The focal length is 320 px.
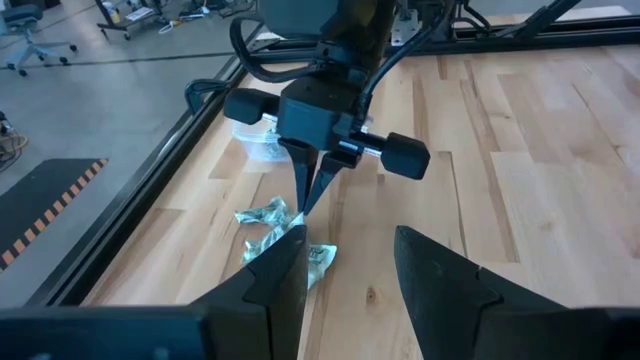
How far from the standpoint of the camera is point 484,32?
0.576m

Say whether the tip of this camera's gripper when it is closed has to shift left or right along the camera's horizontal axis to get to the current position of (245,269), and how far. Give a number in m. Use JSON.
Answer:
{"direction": "left", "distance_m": 0.028}

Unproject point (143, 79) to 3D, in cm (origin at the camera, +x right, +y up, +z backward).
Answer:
(-156.8, 90.4, -280.8)

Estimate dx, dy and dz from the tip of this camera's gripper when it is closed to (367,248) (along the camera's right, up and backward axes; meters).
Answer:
(0.033, -0.044, -0.202)

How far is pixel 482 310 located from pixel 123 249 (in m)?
0.388

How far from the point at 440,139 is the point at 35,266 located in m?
1.887

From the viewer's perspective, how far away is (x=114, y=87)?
275.8cm

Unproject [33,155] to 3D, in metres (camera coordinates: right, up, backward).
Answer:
(-1.937, 0.184, -2.144)

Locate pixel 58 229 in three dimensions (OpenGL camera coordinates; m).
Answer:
(-1.354, -0.238, -1.641)

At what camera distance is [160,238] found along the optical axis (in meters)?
0.356

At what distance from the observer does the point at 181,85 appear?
2654 mm

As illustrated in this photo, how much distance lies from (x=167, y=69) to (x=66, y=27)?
2.391 m

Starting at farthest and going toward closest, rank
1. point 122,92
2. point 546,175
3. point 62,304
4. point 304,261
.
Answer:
point 122,92, point 546,175, point 62,304, point 304,261

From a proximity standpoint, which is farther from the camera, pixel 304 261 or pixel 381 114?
pixel 381 114

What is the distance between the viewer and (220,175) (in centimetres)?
42.1

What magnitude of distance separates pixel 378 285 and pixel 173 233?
231mm

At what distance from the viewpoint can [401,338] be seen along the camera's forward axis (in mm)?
249

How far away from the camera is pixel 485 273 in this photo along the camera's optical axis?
0.072 m

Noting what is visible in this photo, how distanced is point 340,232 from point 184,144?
27.4cm

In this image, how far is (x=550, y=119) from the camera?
16.30 inches

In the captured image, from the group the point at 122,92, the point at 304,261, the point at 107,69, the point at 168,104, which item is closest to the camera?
the point at 304,261

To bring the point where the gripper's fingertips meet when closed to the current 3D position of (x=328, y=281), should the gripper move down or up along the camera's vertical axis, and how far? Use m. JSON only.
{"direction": "down", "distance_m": 0.070}

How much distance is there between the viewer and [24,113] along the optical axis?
103.37 inches

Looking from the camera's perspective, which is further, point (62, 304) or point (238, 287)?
point (62, 304)

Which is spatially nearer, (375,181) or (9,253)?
(375,181)

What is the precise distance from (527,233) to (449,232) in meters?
0.070

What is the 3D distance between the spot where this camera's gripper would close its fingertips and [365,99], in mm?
160
